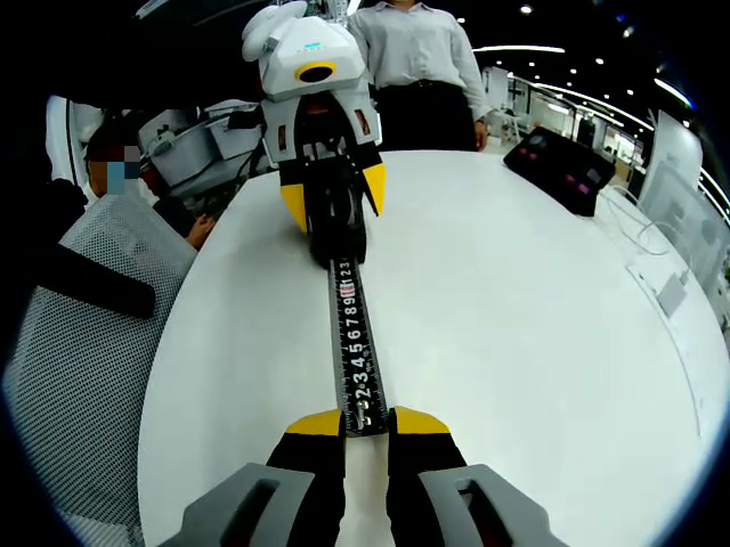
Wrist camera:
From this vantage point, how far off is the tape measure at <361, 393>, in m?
Approximately 0.124 m
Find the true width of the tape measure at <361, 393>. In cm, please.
Approximately 2.7 cm
